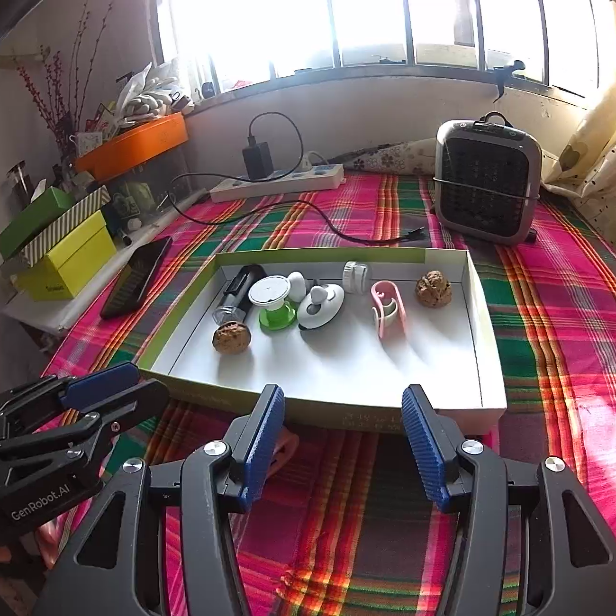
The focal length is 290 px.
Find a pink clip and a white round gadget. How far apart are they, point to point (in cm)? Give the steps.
Pink clip: at (388, 304), depth ≈ 21.9 cm
White round gadget: at (357, 283), depth ≈ 23.4 cm
Difference in the image plane ≈ 2.9 cm
Depth difference = 23.4 - 21.9 = 1.5 cm
Straight-line distance = √(difference in the image plane² + depth difference²) = √(2.9² + 1.5²) = 3.3 cm
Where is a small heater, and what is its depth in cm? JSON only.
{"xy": [488, 165], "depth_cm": 23.6}
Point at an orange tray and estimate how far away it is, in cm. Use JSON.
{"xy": [128, 150], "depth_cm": 37.3}
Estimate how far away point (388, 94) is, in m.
0.421
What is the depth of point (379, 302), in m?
0.214
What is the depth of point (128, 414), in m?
0.106
